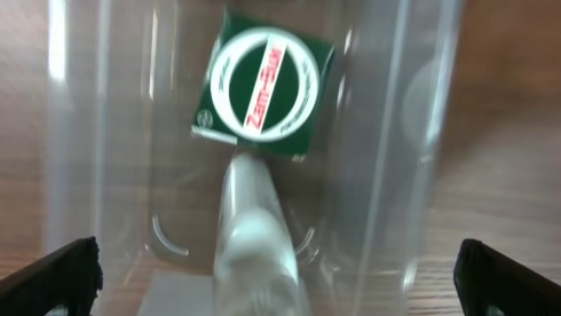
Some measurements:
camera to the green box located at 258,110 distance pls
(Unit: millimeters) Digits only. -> 195
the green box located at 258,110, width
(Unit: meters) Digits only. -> 0.060
